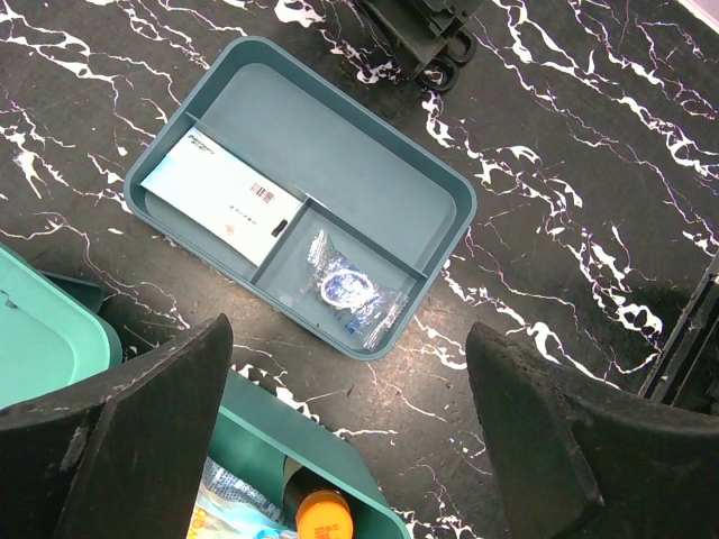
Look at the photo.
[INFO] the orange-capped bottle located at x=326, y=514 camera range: 8.8 inches
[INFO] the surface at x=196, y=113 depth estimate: 12.6 inches
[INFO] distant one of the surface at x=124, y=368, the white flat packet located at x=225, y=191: the white flat packet located at x=225, y=191
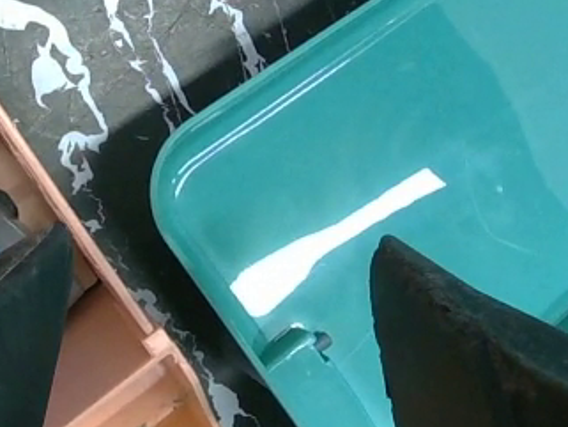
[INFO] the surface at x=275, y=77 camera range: 8.3 inches
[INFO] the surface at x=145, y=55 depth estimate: 10.6 inches
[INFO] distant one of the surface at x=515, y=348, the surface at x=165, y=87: the surface at x=165, y=87
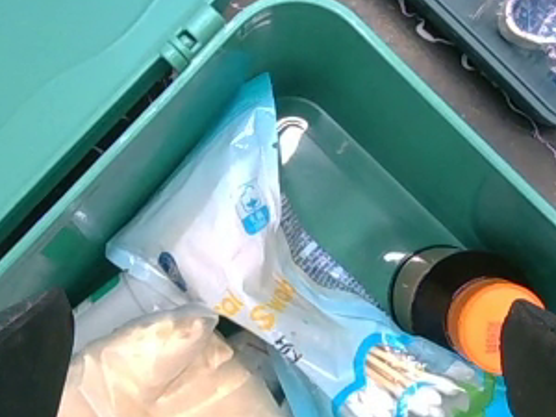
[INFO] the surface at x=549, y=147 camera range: 12.7 inches
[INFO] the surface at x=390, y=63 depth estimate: 7.7 inches
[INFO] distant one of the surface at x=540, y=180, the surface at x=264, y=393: the surface at x=540, y=180
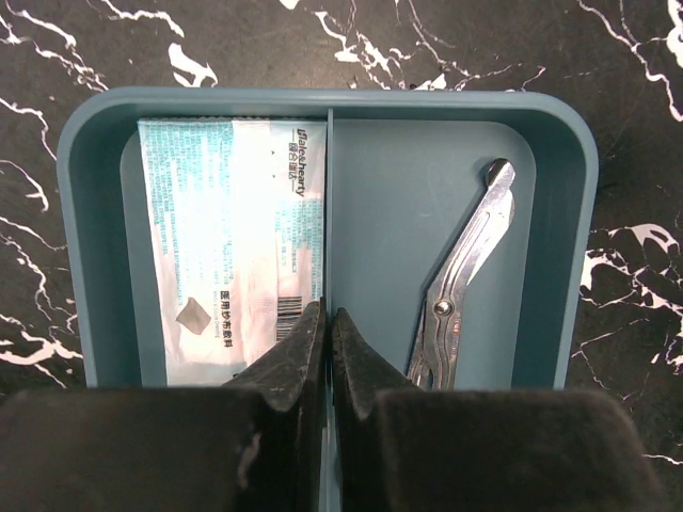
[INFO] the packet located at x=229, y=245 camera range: 5.5 inches
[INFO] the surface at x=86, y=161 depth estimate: 5.0 inches
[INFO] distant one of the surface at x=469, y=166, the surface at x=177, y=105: the surface at x=469, y=166
